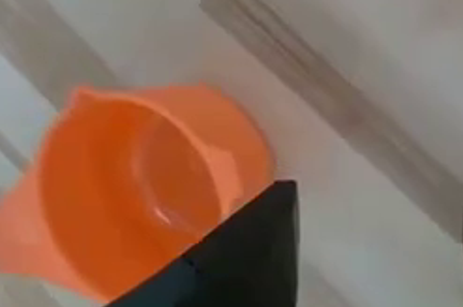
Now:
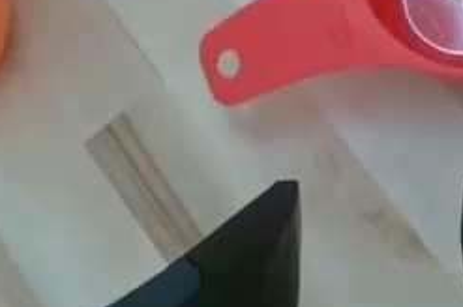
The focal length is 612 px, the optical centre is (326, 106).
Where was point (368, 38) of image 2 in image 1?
out of view
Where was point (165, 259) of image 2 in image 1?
[304, 97]
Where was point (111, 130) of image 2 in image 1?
out of view
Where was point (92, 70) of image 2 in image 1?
out of view
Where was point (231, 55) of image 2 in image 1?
out of view
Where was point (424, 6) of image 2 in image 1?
out of view
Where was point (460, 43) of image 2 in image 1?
out of view
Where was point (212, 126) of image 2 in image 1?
out of view
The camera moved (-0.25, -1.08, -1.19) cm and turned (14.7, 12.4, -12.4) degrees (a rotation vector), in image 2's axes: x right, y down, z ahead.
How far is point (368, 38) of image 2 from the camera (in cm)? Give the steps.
In image 1: out of view, so can't triangulate
Depth by eye ~ 19.5 cm
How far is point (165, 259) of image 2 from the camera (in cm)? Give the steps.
In image 1: (304, 97)
Lens distortion: small
Without the rotation = (304, 97) rotated by (-14.7, -12.4, 12.4) degrees = (151, 239)
Shift in y = 239 - 259 = -20 px
Pixels from centre = 239 - 106 = 133 px
Depth = (focal length * move down - pixels from centre * move ahead) / shift = (612 * (-1.08) - 133 * (-1.19)) / (-20) = (-660.96 - (-158.27)) / (-20) = -502.69 / (-20) = 25.1 cm
